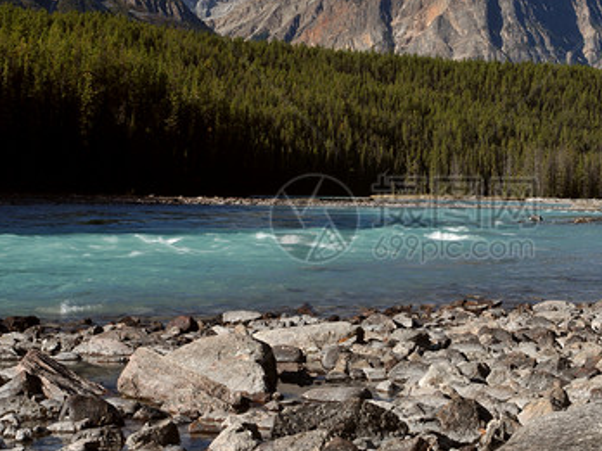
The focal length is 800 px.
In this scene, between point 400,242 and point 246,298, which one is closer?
point 246,298

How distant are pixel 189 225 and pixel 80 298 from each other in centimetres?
3085

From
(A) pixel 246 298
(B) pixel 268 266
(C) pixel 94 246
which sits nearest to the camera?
(A) pixel 246 298

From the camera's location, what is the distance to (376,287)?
21845 mm

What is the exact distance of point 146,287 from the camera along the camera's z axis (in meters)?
21.4

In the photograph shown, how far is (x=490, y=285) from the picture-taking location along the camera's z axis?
2191 cm

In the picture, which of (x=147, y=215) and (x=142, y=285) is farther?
(x=147, y=215)

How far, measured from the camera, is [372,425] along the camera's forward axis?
7.91 meters

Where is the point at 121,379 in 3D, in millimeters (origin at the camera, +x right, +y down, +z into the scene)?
(-2166, 1907, 10293)

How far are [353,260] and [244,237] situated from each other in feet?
34.8

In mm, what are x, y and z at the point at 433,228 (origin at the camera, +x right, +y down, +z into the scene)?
(8650, 236, 51090)

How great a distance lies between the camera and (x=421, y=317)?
53.0ft

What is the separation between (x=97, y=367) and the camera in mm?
11978

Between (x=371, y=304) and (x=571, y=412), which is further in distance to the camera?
(x=371, y=304)

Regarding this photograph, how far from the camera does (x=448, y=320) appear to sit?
15.7m

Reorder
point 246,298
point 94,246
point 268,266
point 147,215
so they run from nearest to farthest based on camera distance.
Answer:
point 246,298
point 268,266
point 94,246
point 147,215

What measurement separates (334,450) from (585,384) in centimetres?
354

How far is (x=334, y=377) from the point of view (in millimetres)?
11186

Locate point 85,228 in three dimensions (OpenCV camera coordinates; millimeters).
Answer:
(-11011, 183, 43582)

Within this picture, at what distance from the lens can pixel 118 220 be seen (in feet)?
177

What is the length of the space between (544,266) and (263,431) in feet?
69.6

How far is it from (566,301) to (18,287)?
13446mm

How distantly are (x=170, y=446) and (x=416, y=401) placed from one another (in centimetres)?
306
